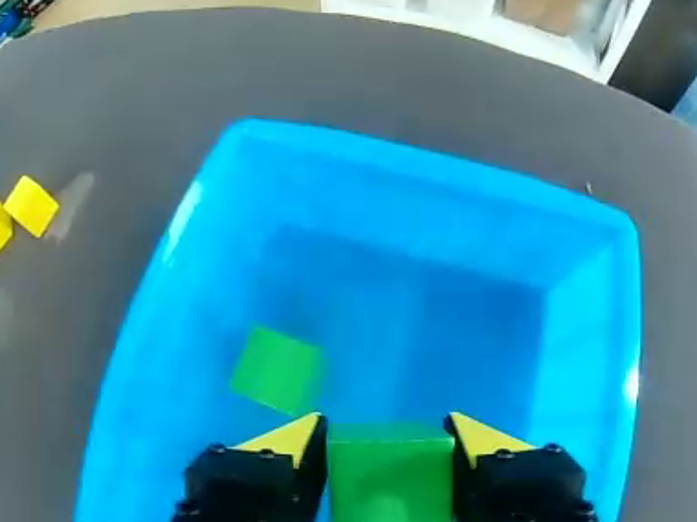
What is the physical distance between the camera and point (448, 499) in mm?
89

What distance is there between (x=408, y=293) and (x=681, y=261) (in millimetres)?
188

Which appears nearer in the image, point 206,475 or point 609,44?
point 206,475

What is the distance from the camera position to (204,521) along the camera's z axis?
2.55 inches

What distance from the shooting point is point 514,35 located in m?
1.14

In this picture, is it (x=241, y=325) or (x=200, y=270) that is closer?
(x=200, y=270)

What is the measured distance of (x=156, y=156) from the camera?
0.24 metres

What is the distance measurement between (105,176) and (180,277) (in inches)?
6.73

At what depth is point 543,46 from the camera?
1.11 meters

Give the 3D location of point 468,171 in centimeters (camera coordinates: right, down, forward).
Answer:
(4.3, -3.3, 13.4)

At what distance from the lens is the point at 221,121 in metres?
0.25

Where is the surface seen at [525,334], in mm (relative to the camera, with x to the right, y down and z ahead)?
(84, 35, 170)

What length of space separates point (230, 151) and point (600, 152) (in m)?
0.24

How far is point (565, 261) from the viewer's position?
0.15 m

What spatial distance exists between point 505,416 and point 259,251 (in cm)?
14.2

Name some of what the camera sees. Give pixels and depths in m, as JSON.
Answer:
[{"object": "held green cube", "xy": [391, 486], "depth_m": 0.091}]

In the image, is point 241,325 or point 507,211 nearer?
point 507,211

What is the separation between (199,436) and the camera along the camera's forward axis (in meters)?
0.16
